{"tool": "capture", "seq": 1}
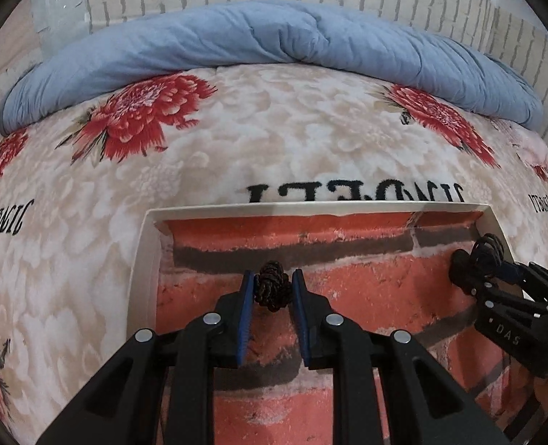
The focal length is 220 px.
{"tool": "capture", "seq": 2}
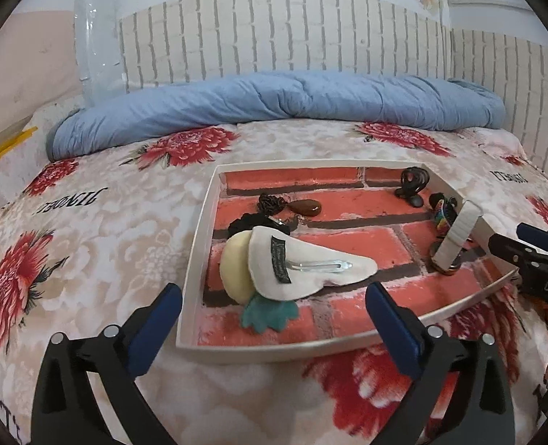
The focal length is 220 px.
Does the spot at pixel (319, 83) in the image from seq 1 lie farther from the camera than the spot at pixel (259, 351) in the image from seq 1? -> yep
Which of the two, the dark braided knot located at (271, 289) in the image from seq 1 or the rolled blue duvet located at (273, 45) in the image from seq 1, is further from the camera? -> the rolled blue duvet
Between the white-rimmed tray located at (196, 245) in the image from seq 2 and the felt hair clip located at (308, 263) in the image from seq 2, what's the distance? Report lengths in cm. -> 9.0 cm
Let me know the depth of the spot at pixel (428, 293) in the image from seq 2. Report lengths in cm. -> 15.8 cm
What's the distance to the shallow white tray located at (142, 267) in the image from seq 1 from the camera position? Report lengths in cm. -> 11.6 cm
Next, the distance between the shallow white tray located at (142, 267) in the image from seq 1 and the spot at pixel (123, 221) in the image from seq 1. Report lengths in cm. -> 7.2 cm
